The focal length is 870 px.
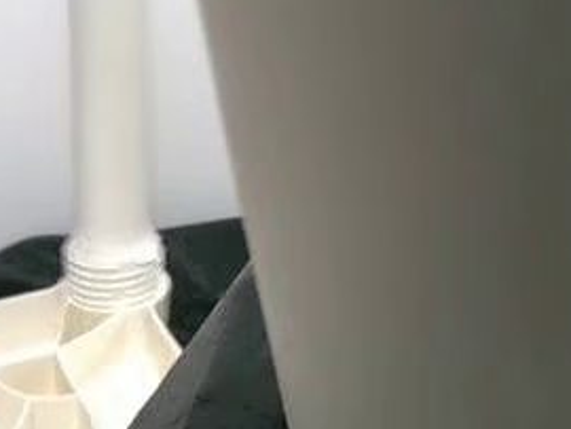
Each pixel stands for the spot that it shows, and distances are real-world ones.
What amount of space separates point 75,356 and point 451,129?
1.287 ft

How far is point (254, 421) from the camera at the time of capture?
0.210ft

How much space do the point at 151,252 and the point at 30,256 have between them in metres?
0.064

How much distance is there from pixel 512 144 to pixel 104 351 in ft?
1.290

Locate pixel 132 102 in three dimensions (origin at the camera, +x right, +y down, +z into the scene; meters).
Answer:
(-0.073, -0.055, 0.436)

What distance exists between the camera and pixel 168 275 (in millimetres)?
492

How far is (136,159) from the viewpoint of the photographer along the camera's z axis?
45.2cm

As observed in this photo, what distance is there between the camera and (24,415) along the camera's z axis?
38.3cm

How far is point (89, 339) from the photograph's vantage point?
420 millimetres

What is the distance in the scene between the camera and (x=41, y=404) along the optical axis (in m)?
0.388

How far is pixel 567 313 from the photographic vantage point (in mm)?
50

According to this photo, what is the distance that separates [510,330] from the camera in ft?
0.169

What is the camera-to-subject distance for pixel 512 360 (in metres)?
0.053

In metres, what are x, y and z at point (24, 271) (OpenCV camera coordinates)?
(-0.132, 0.029, 0.474)

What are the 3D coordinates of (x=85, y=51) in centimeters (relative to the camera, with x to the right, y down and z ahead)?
(-9.0, -7.6, 41.7)

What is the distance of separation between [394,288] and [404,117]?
0.012m
